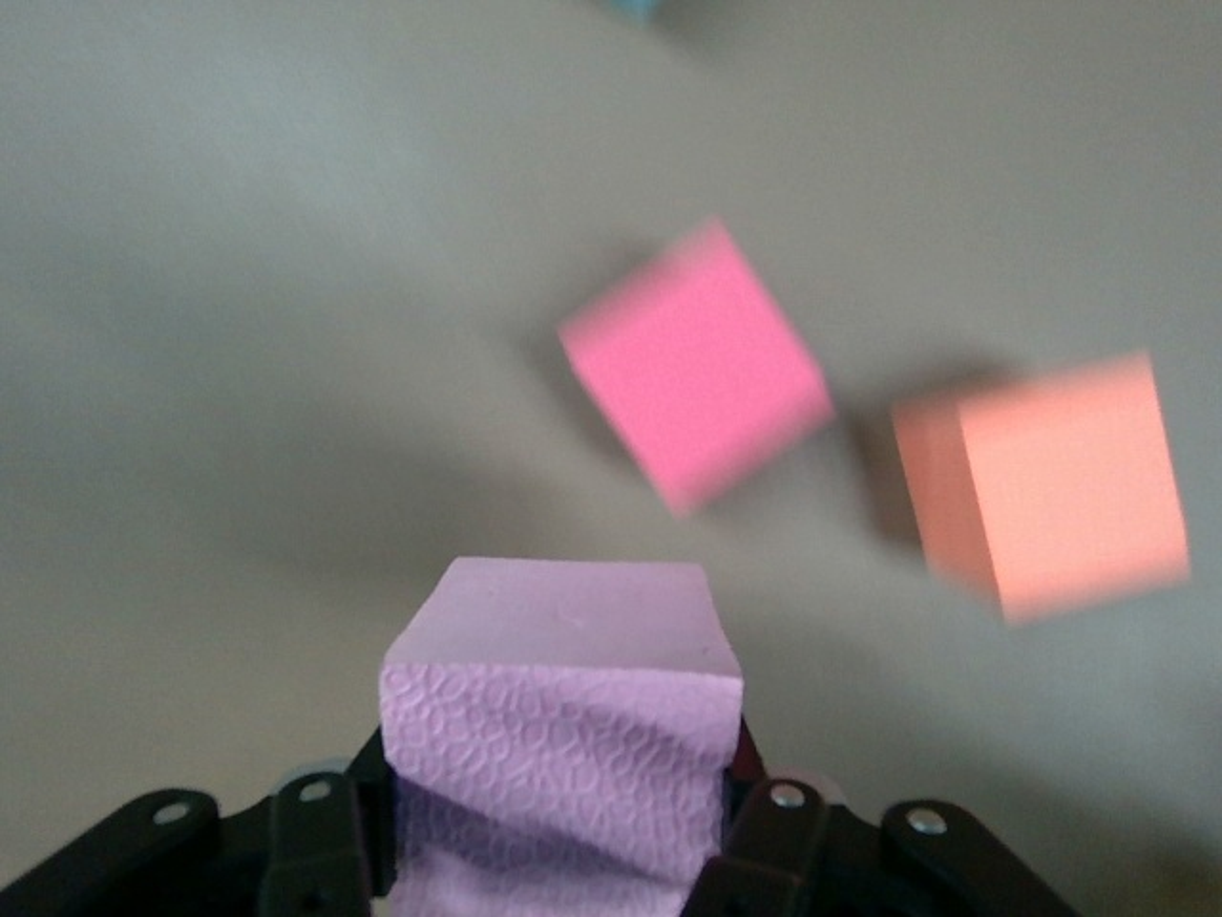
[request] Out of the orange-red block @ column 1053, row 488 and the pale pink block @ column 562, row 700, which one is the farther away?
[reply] The orange-red block
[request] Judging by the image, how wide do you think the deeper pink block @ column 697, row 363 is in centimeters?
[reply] 6cm
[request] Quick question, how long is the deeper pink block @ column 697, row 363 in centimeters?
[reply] 9cm
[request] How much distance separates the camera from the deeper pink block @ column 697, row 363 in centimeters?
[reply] 22cm
